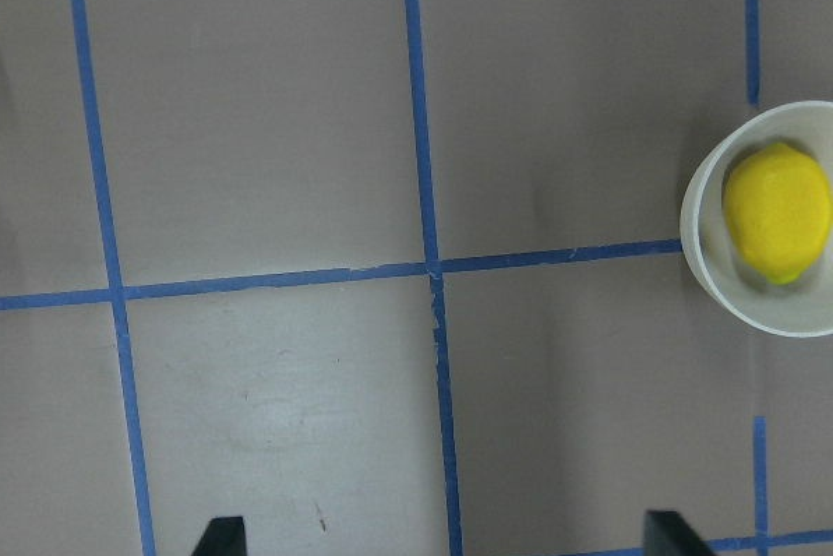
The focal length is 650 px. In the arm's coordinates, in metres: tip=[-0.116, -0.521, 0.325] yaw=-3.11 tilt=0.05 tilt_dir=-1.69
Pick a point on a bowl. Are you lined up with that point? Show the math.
Bowl: pixel (797, 309)
Spot straight below the gripper: (407, 343)
Error right in the image ≈ 0.273 m
Error up in the image ≈ 0.023 m
Image right, in the arm's axes = (cos(yaw), sin(yaw)) = (cos(-3.11), sin(-3.11)) = (-1.000, -0.032)
Image up, in the arm's axes = (-sin(yaw), cos(yaw)) = (0.032, -1.000)
Move = error right × image right + error up × image up = 0.273 × (-1.000, -0.032) + 0.023 × (0.032, -1.000) = (-0.272, -0.032) m
Target = tip + move = (-0.116, -0.521) + (-0.272, -0.032) = (-0.388, -0.553) m
Distance to move = √((-0.272)² + (-0.032)²) = 0.274 m
Lined up (within 0.02 m)? 0.274 ≥ 0.02, so no
